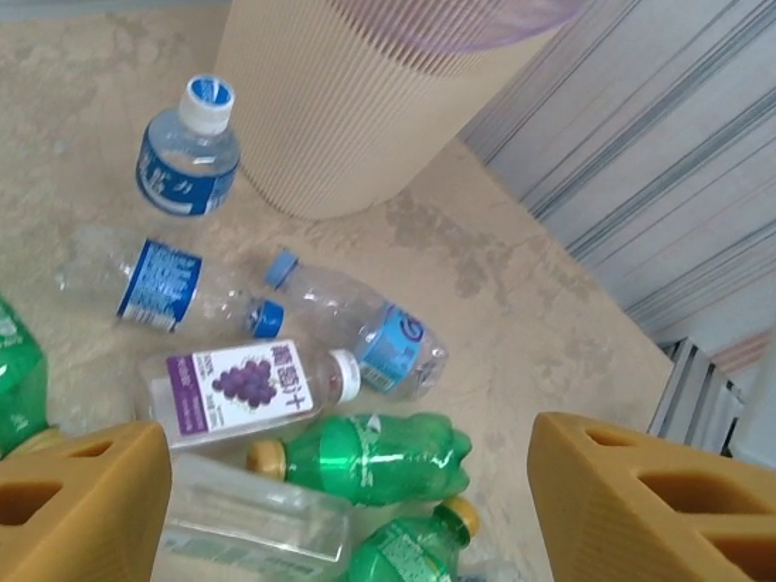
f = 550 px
**Question:** When adding a border on one side to centre the blue-topped bottle @ (190, 146), which side gets the border, right or left?
**Answer:** left

**Question:** If the gripper's lateral error is its position minus the grape-label bottle @ (208, 397)'s, with leftward positive in the camera view, is that error positive or negative?
**Answer:** negative

**Question:** Is the blue-topped bottle @ (190, 146) closer to the image's right edge than to its left edge?
**Answer:** no

